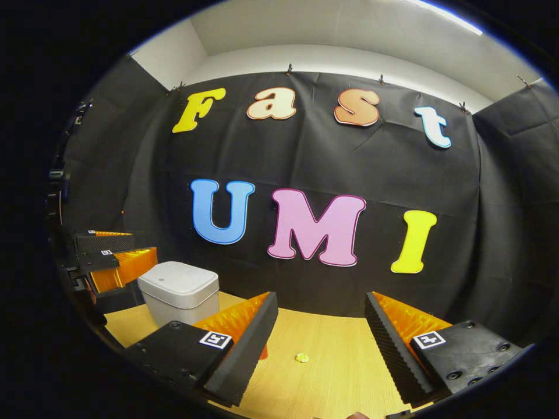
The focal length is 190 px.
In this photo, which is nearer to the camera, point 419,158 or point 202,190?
point 419,158

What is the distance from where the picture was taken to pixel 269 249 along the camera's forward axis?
2.536 ft

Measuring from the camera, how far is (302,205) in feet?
2.398

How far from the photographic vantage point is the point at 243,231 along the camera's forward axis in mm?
802

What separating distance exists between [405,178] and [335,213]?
1.114 feet

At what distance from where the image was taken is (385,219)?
0.641 meters

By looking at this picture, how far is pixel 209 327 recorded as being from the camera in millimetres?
83

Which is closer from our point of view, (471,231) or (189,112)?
(471,231)

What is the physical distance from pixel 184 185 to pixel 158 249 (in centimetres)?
46.8

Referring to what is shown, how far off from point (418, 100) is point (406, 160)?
44.8 cm

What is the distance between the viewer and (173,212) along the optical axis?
88.9cm

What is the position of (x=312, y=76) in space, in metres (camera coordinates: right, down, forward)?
(0.126, -0.804, 0.743)

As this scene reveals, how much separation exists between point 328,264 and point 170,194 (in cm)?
88.6

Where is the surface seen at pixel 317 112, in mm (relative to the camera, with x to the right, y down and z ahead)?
(146, -498, 720)

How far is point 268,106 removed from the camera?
79.5 centimetres

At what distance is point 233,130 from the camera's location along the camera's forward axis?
2.668ft

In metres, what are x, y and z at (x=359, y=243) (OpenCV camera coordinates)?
(0.309, 0.152, 0.669)

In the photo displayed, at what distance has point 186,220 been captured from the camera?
86.6 cm

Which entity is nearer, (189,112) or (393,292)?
(393,292)

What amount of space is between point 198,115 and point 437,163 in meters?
1.237

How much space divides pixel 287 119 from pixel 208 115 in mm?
454
